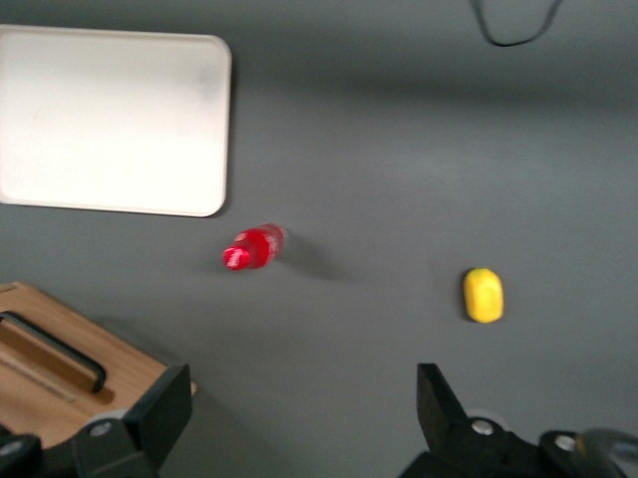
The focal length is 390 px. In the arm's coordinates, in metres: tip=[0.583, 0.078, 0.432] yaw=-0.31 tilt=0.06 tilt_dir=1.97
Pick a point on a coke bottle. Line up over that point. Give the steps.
Coke bottle: at (253, 249)
Going straight down, the gripper lands at: (330, 249)
Offset right in the image: about -0.084 m
Offset up in the image: about 0.019 m
Image right, in the arm's axes = (cos(yaw), sin(yaw)) = (cos(-0.31), sin(-0.31)) = (0.952, -0.305)
Image up, in the arm's axes = (-sin(yaw), cos(yaw)) = (0.305, 0.952)
Move = offset right * image right + offset up * image up = -0.084 * (0.952, -0.305) + 0.019 * (0.305, 0.952) = (-0.074, 0.044) m
New position = tip + move = (0.583, 0.078) + (-0.074, 0.044) = (0.509, 0.122) m
Length of the move = sqrt((-0.074)^2 + 0.044^2) = 0.086 m
Lined up before moving (within 0.02 m)? 0.086 >= 0.02, so no
